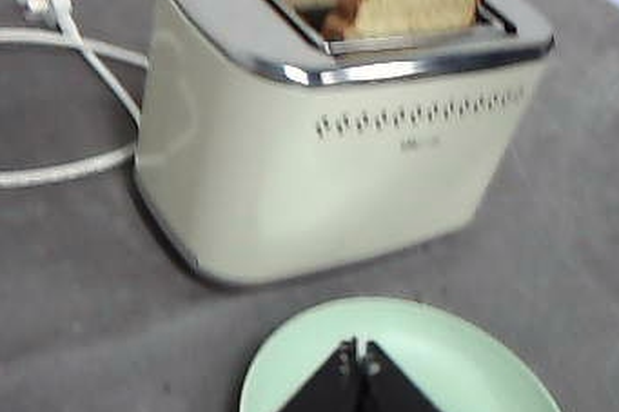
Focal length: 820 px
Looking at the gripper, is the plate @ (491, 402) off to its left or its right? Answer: Right
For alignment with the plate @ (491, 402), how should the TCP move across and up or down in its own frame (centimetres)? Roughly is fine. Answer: 8 cm right and 22 cm down
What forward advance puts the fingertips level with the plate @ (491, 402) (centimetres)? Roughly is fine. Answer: 32 cm
